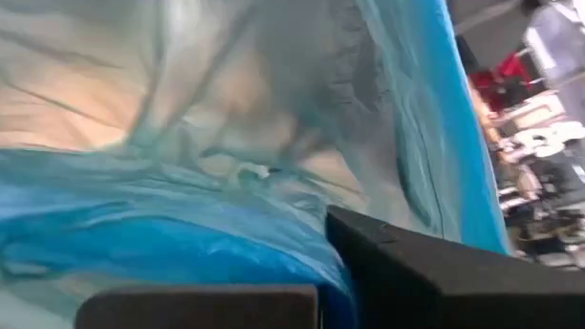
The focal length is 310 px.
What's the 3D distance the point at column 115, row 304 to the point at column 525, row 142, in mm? 3715 mm
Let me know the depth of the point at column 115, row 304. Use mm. 37 mm
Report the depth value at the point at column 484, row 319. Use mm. 35 mm
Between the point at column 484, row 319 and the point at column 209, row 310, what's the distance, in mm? 31 mm
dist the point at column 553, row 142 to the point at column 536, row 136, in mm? 154 mm
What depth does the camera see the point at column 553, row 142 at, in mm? 2895 mm
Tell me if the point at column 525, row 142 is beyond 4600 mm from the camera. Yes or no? no
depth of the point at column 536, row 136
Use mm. 2927 mm
